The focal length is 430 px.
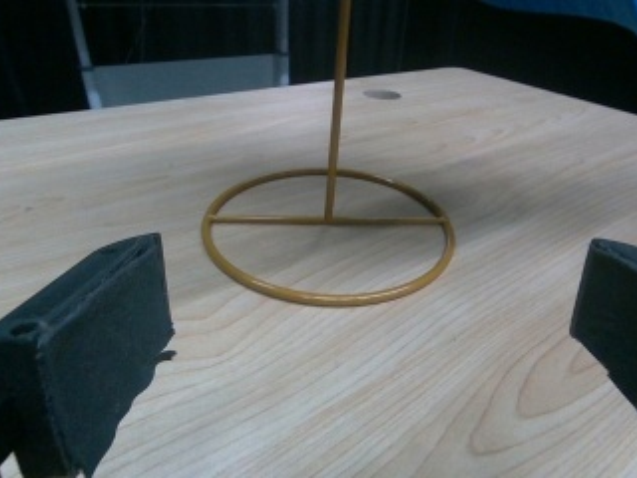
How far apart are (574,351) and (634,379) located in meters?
0.138

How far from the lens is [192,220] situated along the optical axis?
28.0 centimetres

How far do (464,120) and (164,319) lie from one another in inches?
18.25

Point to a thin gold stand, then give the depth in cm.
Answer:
(333, 228), 27.7 cm

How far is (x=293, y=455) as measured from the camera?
0.149m

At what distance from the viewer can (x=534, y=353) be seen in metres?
0.192

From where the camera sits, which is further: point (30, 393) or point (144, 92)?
point (144, 92)

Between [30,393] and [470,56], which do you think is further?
[470,56]

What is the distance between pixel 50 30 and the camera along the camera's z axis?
1.395 meters

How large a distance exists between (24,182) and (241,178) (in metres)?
0.155

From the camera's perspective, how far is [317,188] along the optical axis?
32.3 cm

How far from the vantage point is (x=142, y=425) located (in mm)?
157

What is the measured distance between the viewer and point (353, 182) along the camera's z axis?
0.335 m

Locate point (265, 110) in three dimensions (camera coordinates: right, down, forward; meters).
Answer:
(-0.059, -0.144, 0.483)

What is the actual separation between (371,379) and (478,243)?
0.435 feet

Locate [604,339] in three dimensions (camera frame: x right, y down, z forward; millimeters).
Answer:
(55, 19, 81)

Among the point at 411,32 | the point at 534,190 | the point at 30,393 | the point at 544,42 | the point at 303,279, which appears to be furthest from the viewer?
the point at 411,32

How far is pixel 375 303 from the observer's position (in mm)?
218
